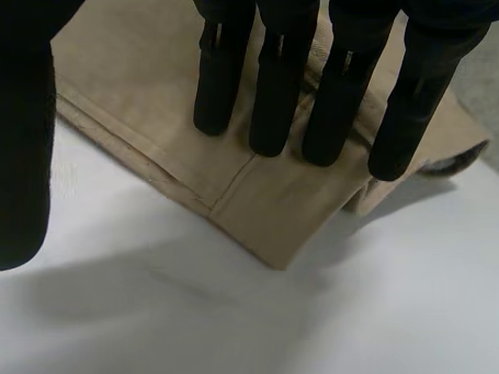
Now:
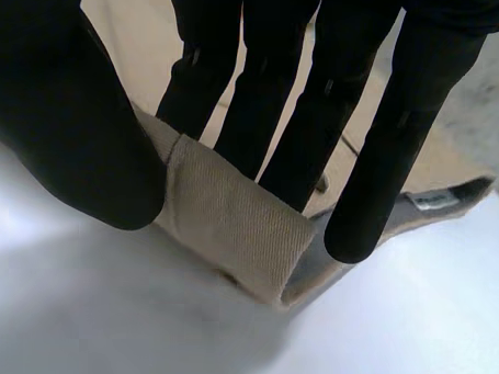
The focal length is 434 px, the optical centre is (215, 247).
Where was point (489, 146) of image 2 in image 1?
out of view
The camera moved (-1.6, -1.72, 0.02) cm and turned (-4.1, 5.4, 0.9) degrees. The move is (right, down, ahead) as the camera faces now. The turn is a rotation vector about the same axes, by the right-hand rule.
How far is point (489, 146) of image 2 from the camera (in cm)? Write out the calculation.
In image 1: out of view, so can't triangulate
Depth ≈ 48.3 cm
